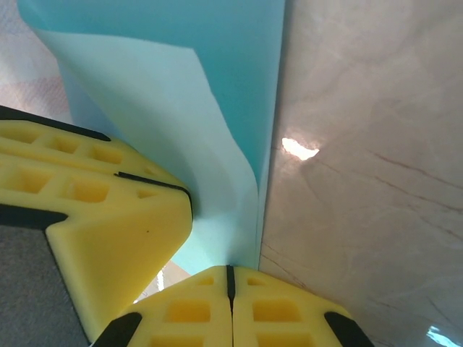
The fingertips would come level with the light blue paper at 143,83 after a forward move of 1.4 cm.
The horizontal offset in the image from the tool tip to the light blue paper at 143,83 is 2.5 cm to the left.
